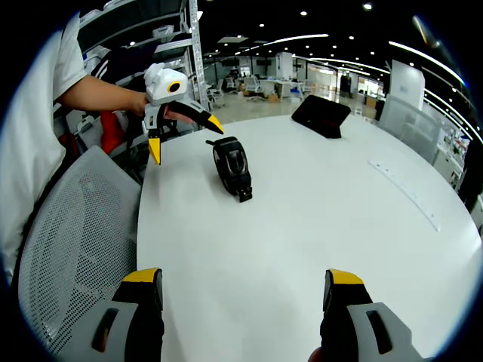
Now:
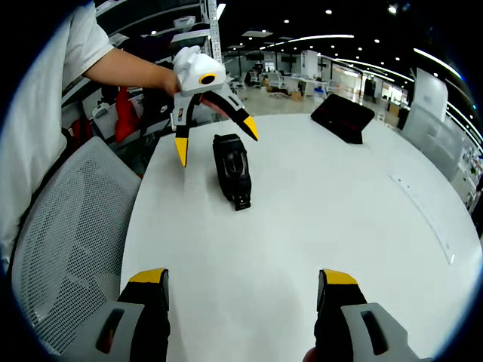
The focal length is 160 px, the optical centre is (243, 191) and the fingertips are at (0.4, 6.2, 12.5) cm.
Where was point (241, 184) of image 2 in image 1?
[242, 179]
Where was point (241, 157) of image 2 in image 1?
[242, 155]
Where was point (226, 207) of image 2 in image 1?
[230, 200]
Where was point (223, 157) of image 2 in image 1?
[226, 156]
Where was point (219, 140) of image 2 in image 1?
[220, 143]
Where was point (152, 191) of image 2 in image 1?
[156, 194]
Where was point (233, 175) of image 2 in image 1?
[236, 171]
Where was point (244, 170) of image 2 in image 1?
[245, 166]
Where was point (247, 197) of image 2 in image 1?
[249, 189]
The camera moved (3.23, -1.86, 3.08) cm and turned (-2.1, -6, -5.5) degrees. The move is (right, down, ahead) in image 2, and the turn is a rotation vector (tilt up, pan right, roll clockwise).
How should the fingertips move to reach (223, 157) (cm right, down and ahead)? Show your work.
Match in image 1: (226, 156)
Lens distortion: small
With the camera's turn undone = (226, 156) rotated by (2.1, 6, 5.5) degrees = (246, 149)
Parallax in x = 246 - 223 = 23 px
Pixels from centre = 246 - 243 = 3 px
Depth = (focal length · move right - pixels from centre · move ahead) / parallax = (160 · 3.23 - 3 · 3.08) / 23 = (516.8 - 9.24) / 23 = 507.56 / 23 = 22.1 cm
Right of the camera = (x - centre x) · depth / focal length = (223 - 243) · 22.1 / 160 = -2.8 cm
Down from the camera = (y - centre y) · depth / focal length = (157 - 191) · 22.1 / 160 = -4.7 cm
From the fingertips = (right, down, depth) - fingertips = (-2.8, -4.7, 22.1) - (0.4, 6.2, 12.5) = (-3.2, -10.9, 9.6) cm
If I closed now, would that point be between the fingertips? no
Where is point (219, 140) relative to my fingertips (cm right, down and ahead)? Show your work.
Match in image 1: (220, 143)
Lens distortion: small
With the camera's turn undone = (220, 143) rotated by (2.1, 6, 5.5) degrees = (242, 136)
Parallax in x = 242 - 219 = 23 px
Pixels from centre = 242 - 243 = -1 px
Depth = (focal length · move right - pixels from centre · move ahead) / parallax = (160 · 3.23 - (-1) · 3.08) / 23 = (516.8 - (-3.08)) / 23 = 519.88 / 23 = 22.6 cm
Right of the camera ≈ -3.6 cm
Down from the camera ≈ -7.6 cm
From the fingertips = (right, down, depth) - fingertips = (-3.6, -7.6, 22.6) - (0.4, 6.2, 12.5) = (-4.0, -13.8, 10.1) cm
If I closed now, would that point be between the fingertips? no
